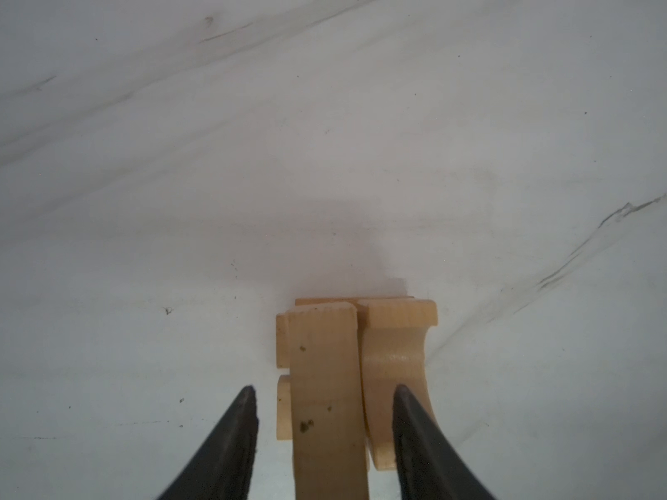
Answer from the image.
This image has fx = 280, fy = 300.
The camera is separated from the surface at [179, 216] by 18.9 centimeters.
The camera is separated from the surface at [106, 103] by 19.5 centimeters.
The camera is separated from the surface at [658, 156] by 21.8 centimeters.
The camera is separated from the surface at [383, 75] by 21.2 centimeters.
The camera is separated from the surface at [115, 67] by 19.8 centimeters.
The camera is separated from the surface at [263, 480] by 17.3 centimeters.
